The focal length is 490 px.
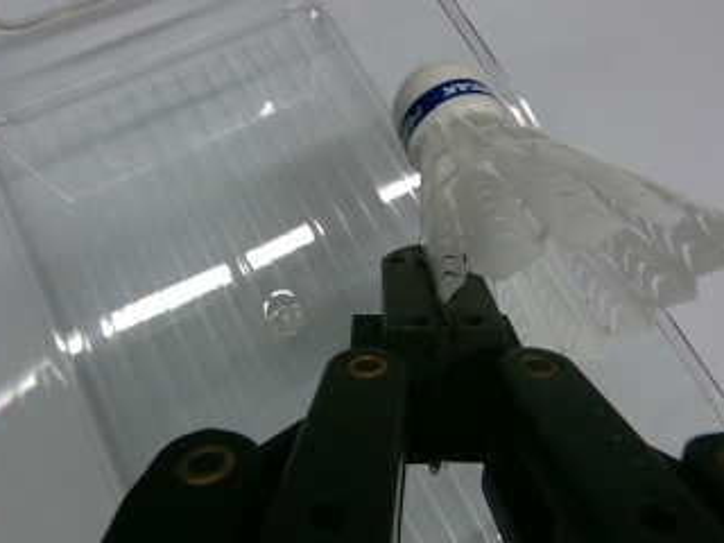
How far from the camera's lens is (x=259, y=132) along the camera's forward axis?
0.668ft

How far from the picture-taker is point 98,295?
185 mm

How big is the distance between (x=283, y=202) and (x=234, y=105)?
4.9 cm

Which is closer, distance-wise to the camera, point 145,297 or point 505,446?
point 505,446

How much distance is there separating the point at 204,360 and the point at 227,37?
13.8cm

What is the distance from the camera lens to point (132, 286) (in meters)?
0.186

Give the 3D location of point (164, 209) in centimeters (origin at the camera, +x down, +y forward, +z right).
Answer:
(-2.4, 19.4, -7.7)

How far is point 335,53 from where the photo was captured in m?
0.214

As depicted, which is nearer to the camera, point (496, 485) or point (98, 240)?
point (496, 485)

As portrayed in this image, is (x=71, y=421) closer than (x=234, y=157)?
Yes

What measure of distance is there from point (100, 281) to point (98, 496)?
75mm

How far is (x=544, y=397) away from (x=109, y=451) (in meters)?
0.160

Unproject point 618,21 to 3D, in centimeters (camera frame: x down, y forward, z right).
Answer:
(-11.8, 22.5, 12.1)

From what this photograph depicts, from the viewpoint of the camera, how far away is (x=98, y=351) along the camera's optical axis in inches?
7.07

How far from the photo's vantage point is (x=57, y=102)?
20.3 centimetres

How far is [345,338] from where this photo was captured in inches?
7.20

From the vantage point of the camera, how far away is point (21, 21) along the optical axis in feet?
0.695

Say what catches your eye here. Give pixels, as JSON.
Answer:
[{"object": "clear plastic tray", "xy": [159, 227]}]
